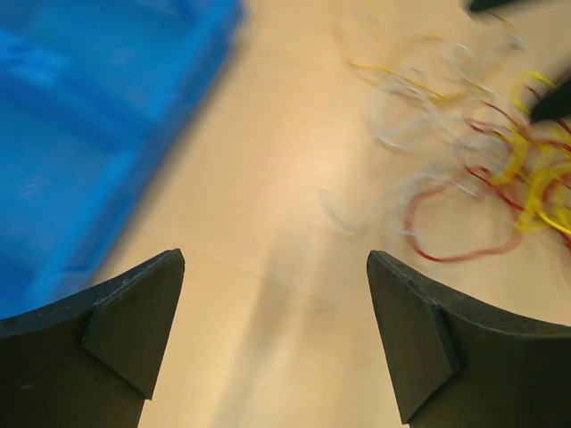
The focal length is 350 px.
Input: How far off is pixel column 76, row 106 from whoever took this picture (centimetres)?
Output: 22.2cm
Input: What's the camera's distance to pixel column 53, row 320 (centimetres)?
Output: 7.6cm
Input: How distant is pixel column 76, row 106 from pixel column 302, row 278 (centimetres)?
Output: 19.6cm
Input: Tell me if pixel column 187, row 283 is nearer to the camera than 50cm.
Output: yes
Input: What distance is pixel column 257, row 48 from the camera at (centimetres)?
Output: 32.6cm
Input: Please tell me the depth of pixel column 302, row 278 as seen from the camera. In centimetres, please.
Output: 27.2cm
